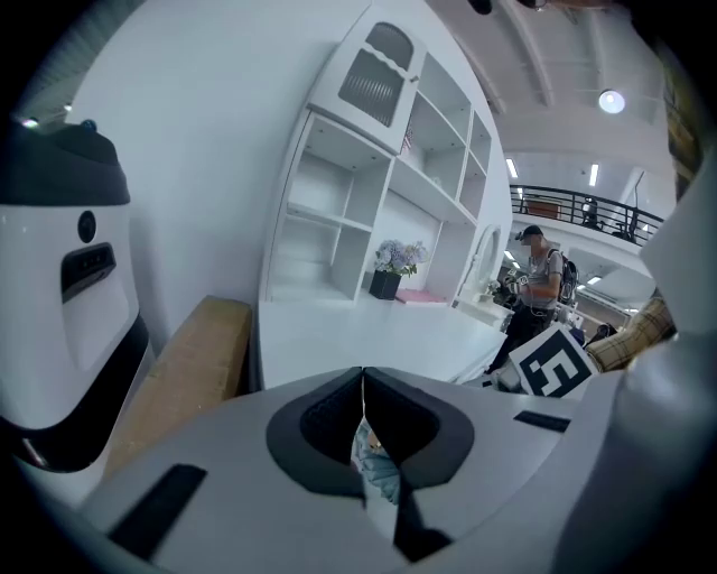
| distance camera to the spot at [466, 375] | 38.5 cm |
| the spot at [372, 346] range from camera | 34.8 cm |
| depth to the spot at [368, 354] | 31.7 cm |
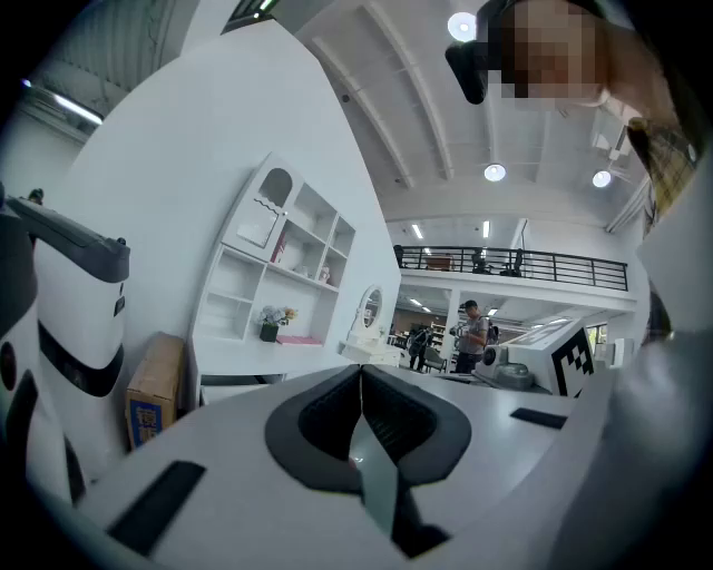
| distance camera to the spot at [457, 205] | 465.1 cm |
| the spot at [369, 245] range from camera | 220.1 cm |
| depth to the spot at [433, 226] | 593.5 cm |
